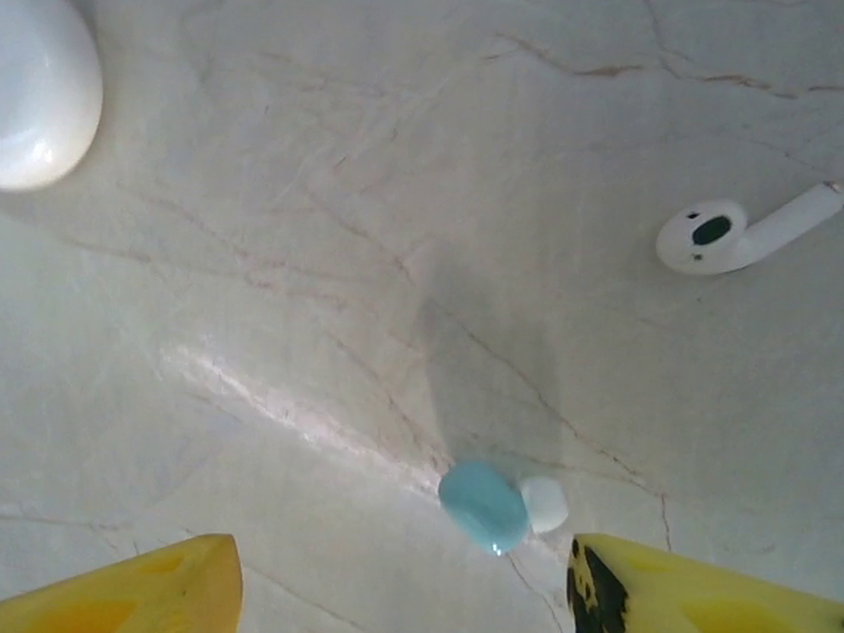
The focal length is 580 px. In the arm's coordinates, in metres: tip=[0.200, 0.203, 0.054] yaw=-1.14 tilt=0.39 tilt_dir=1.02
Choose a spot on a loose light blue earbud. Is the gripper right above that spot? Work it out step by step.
Loose light blue earbud: pixel (488, 504)
Going straight down, the gripper lands at: (440, 479)
Gap right in the image ≈ 0.010 m
Gap up in the image ≈ -0.004 m
Image right, in the arm's axes = (cos(yaw), sin(yaw)) = (cos(-1.14), sin(-1.14)) = (0.418, -0.909)
Image up, in the arm's axes = (-sin(yaw), cos(yaw)) = (0.909, 0.418)
Move = gap right · image right + gap up · image up = 0.010 · (0.418, -0.909) + (-0.004) · (0.909, 0.418) = (0.001, -0.011) m
New position = tip + move = (0.200, 0.203) + (0.001, -0.011) = (0.201, 0.192) m
Distance to move = √(0.001² + (-0.011)²) = 0.011 m
Lined up (within 0.02 m)? 0.011 < 0.02, so yes
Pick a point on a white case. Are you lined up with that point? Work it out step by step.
White case: pixel (5, 88)
Going straight down, the gripper lands at: (440, 479)
Gap right in the image ≈ -0.094 m
Gap up in the image ≈ 0.088 m
Image right, in the arm's axes = (cos(yaw), sin(yaw)) = (cos(-1.14), sin(-1.14)) = (0.418, -0.909)
Image up, in the arm's axes = (-sin(yaw), cos(yaw)) = (0.909, 0.418)
Move = gap right · image right + gap up · image up = -0.094 · (0.418, -0.909) + 0.088 · (0.909, 0.418) = (0.041, 0.122) m
New position = tip + move = (0.200, 0.203) + (0.041, 0.122) = (0.241, 0.325) m
Distance to move = √(0.041² + 0.122²) = 0.129 m
Lined up (within 0.02 m)? 0.129 ≥ 0.02, so no
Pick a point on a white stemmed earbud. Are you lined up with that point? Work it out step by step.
White stemmed earbud: pixel (737, 235)
Going straight down, the gripper lands at: (440, 479)
Gap right in the image ≈ 0.055 m
Gap up in the image ≈ 0.052 m
Image right, in the arm's axes = (cos(yaw), sin(yaw)) = (cos(-1.14), sin(-1.14)) = (0.418, -0.909)
Image up, in the arm's axes = (-sin(yaw), cos(yaw)) = (0.909, 0.418)
Move = gap right · image right + gap up · image up = 0.055 · (0.418, -0.909) + 0.052 · (0.909, 0.418) = (0.070, -0.028) m
New position = tip + move = (0.200, 0.203) + (0.070, -0.028) = (0.270, 0.175) m
Distance to move = √(0.070² + (-0.028)²) = 0.075 m
Lined up (within 0.02 m)? 0.075 ≥ 0.02, so no
